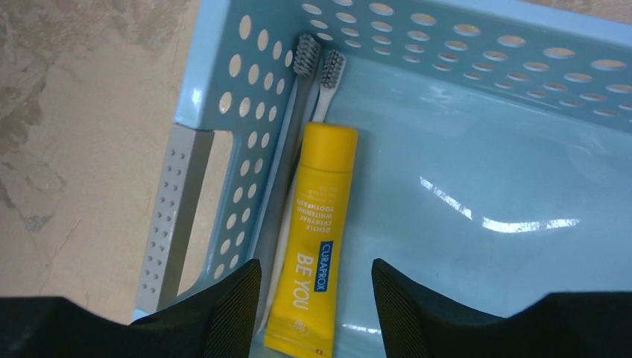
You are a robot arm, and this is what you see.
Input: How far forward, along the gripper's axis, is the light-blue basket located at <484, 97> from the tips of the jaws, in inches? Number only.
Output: 2.8
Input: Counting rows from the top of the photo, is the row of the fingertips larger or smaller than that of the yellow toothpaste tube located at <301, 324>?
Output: smaller
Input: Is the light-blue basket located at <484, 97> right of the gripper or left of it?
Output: right
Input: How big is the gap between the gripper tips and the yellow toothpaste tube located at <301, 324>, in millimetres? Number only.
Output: 68
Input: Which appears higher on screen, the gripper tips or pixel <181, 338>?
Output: the gripper tips
